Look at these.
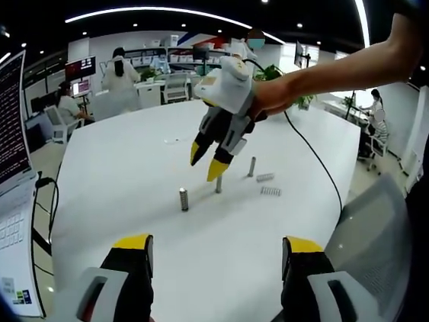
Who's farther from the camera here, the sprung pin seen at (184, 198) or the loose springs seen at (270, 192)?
the loose springs
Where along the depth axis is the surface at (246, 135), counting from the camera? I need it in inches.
about 26.3 in
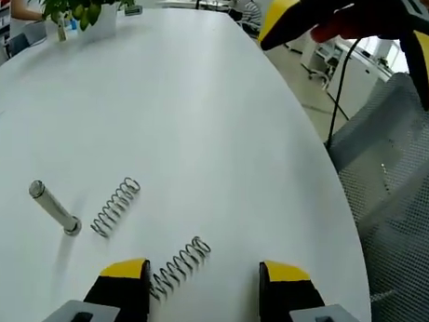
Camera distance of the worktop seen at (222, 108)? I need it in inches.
about 10.0 in
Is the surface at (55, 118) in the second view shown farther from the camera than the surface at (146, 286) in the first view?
yes
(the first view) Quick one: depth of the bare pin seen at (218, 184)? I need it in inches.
about 14.4 in
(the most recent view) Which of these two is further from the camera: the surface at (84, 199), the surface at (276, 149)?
the surface at (276, 149)
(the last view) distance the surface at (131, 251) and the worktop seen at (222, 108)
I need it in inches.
about 7.9 in
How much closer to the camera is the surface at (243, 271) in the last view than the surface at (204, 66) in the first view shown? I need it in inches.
145.9 in
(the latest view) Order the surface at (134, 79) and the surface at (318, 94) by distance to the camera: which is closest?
the surface at (134, 79)
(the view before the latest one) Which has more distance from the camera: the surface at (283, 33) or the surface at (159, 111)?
the surface at (283, 33)
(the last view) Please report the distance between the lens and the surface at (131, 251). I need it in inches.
about 4.8 in
